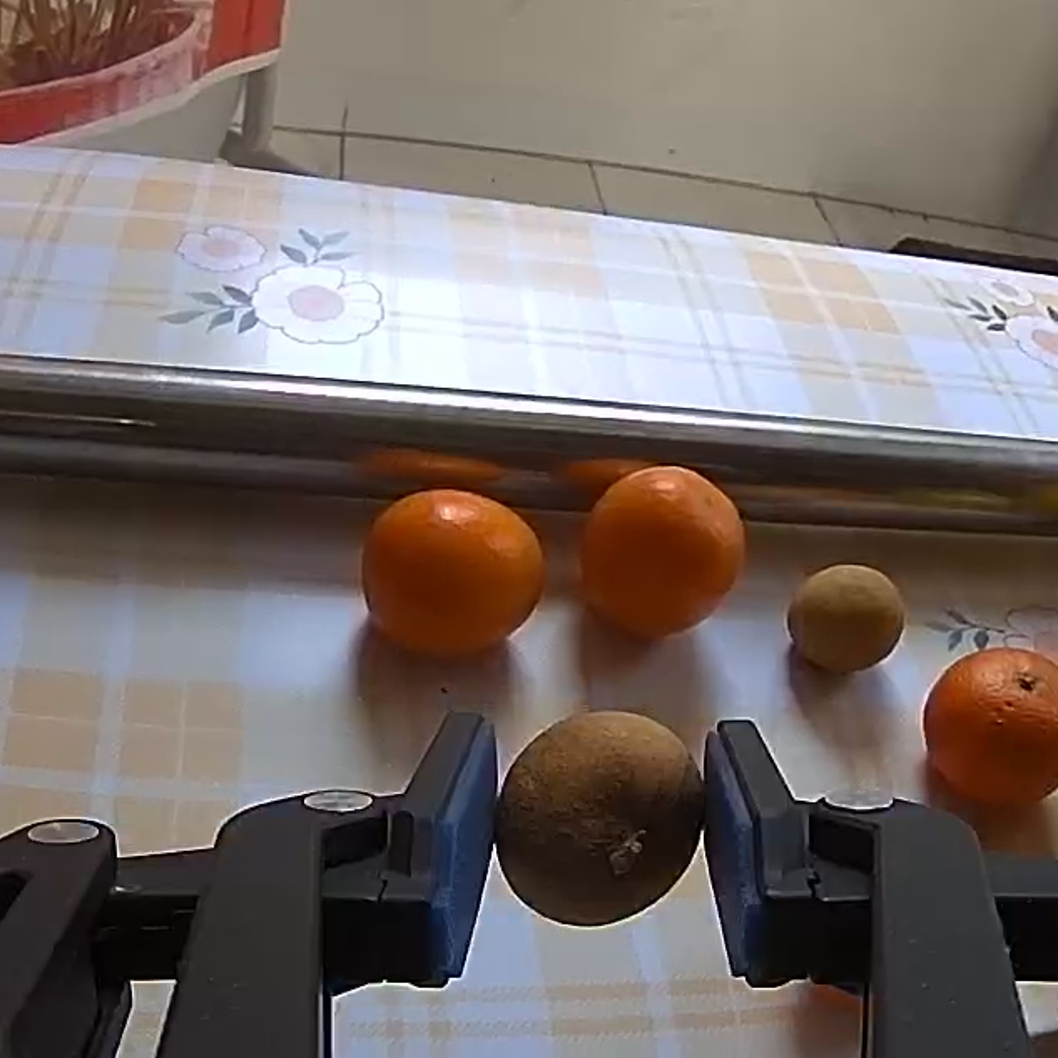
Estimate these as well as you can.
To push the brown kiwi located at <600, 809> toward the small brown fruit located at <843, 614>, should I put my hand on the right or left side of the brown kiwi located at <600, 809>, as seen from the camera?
Left.
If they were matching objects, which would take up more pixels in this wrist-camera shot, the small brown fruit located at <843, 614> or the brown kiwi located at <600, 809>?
The brown kiwi.
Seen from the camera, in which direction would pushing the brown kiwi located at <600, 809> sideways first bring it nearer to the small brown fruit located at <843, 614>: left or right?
Right.
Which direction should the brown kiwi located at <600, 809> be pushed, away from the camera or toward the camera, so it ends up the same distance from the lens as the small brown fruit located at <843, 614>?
Away from the camera.
